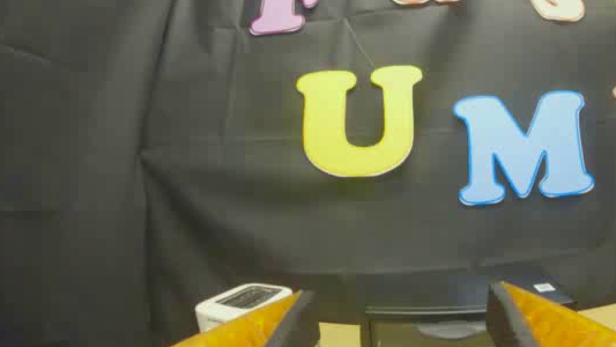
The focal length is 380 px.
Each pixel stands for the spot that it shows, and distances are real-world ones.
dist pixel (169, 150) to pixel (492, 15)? About 1093 mm.
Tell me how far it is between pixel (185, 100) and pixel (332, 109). My estimate is 465 mm.
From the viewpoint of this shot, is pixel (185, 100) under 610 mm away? no
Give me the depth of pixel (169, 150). Pixel (169, 150) sits about 1065 mm away.
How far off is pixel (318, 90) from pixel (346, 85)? ~82 mm
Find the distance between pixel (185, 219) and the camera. 1059 mm from the camera.
